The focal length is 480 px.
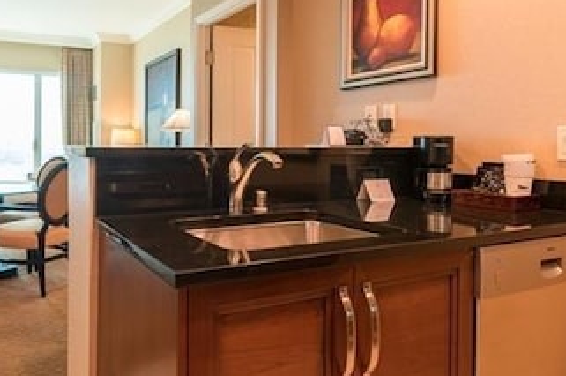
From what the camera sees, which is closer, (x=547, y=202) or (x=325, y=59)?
(x=547, y=202)

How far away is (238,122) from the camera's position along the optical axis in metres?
3.89

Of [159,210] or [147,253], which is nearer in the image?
[147,253]

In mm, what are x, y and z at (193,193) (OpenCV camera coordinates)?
(-304, 16, 1554)

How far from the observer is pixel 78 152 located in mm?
1400

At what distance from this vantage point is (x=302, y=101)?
288 cm

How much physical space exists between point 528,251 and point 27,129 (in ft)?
23.4

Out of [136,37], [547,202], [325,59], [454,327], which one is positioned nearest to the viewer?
[454,327]

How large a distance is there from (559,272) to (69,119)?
6.85 m

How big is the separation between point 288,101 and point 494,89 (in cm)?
123

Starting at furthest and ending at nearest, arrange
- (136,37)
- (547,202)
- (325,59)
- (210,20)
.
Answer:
(136,37), (210,20), (325,59), (547,202)

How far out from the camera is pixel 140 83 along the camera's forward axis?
6698mm

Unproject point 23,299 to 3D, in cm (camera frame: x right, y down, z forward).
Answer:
(-183, 79, 315)

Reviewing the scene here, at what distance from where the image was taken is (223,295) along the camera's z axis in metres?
0.92

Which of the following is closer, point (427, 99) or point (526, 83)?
point (526, 83)

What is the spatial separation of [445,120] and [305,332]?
136 centimetres

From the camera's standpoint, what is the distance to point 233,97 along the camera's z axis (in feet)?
12.7

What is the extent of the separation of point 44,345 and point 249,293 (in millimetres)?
2063

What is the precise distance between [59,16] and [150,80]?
1424 mm

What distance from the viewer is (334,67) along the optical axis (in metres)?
2.65

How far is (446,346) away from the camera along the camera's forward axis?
4.40 feet

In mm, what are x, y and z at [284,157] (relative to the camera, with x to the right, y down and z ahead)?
(-9, -112, 1783)

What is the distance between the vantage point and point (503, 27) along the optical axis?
6.22 feet
